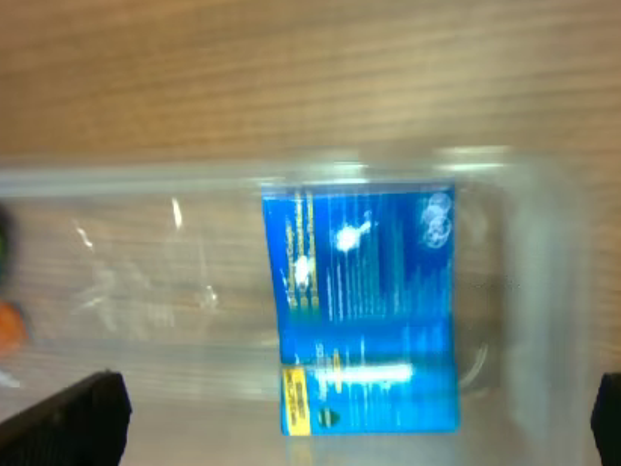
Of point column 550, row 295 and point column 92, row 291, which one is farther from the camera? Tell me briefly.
Point column 92, row 291, I'd say.

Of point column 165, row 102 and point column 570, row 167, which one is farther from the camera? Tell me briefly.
Point column 165, row 102, I'd say.

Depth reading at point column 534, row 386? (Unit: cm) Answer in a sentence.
It's 24.0 cm away.

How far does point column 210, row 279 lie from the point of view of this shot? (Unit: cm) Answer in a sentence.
The depth is 26.6 cm.

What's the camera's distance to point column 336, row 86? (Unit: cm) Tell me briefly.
Around 24.2 cm.

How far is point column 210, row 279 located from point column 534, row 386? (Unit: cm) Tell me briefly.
Around 17.6 cm.

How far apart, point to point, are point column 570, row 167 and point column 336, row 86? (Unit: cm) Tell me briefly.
About 12.0 cm, straight-line.

